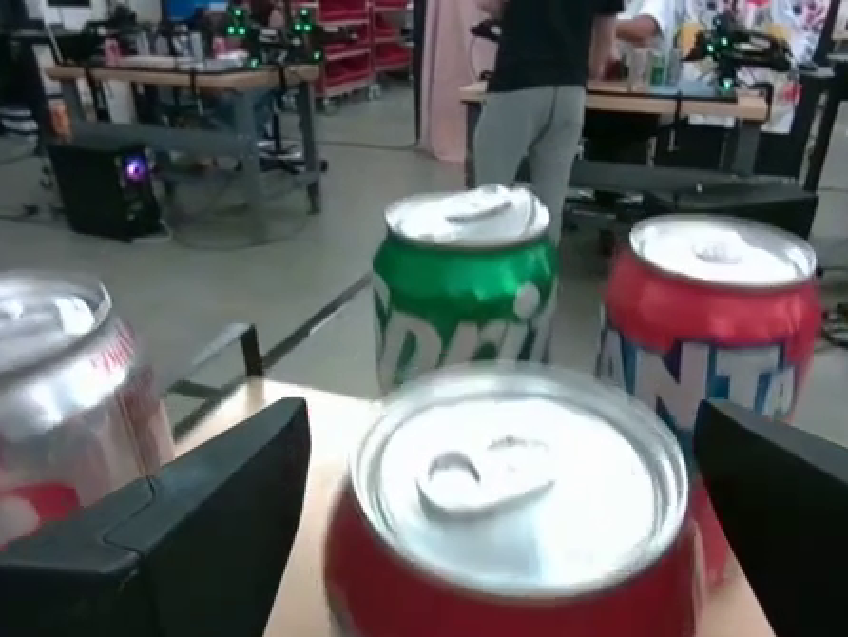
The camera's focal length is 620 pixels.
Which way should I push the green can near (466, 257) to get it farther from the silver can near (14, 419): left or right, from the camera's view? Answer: Right
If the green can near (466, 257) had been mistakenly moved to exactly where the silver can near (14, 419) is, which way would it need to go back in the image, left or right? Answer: Right
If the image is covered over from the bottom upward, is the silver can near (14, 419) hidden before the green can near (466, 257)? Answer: Yes
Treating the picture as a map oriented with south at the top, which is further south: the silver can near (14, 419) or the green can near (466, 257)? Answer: The green can
